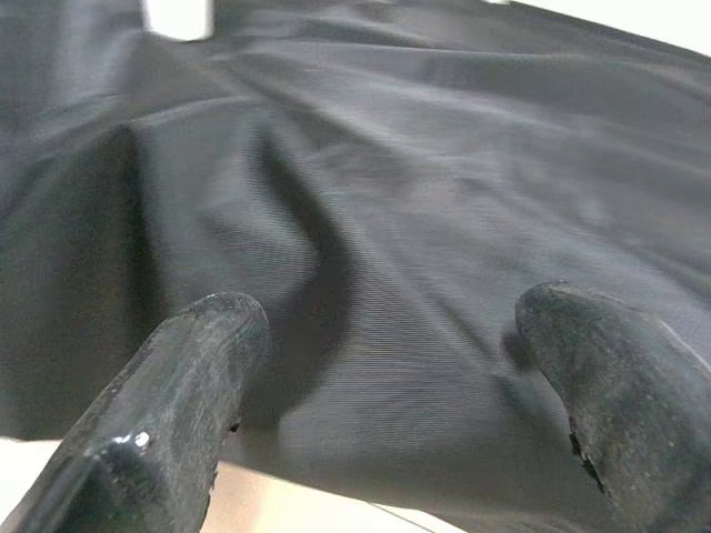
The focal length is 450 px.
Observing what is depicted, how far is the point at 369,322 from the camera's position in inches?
4.32

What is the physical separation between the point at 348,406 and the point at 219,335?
45 mm

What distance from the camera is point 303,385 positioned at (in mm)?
110

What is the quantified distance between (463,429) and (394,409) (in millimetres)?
16

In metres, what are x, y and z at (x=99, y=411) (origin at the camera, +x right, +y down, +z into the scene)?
(-0.033, 0.019, 0.057)

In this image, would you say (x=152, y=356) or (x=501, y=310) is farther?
(x=501, y=310)

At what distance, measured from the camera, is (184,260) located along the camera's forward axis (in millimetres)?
122

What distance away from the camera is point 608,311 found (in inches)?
2.89

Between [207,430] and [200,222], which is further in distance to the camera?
[200,222]

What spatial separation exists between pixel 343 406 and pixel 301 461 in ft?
0.057

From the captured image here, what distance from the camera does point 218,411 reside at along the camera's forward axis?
2.84 inches

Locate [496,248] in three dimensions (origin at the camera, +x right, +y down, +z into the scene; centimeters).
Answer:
(3.9, -0.3, 12.4)

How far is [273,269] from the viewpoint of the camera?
0.121m

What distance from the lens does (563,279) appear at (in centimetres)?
11.8

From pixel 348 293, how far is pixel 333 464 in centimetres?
4.1

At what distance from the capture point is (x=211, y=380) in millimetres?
69

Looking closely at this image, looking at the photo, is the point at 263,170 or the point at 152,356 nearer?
the point at 152,356

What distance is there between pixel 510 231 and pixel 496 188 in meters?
0.018

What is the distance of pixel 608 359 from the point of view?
0.226ft

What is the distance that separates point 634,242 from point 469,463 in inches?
3.20

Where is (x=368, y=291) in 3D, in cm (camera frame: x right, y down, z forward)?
(0.3, 0.8, 11.2)
